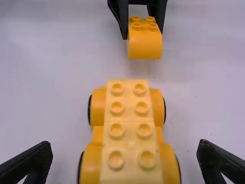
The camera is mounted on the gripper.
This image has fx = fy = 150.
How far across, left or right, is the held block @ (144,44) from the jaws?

19 mm to the right

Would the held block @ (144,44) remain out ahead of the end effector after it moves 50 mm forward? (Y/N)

Y

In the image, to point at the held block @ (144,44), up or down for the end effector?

up

